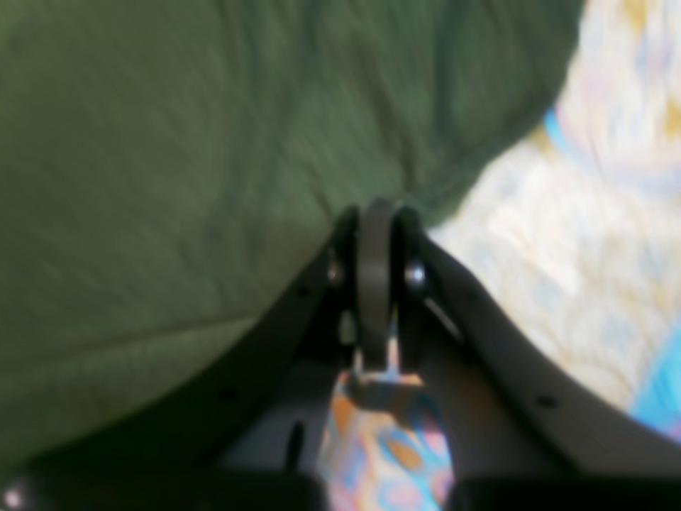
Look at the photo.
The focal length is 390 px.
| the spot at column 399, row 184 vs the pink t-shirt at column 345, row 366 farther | Not found |
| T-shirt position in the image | column 143, row 177 |
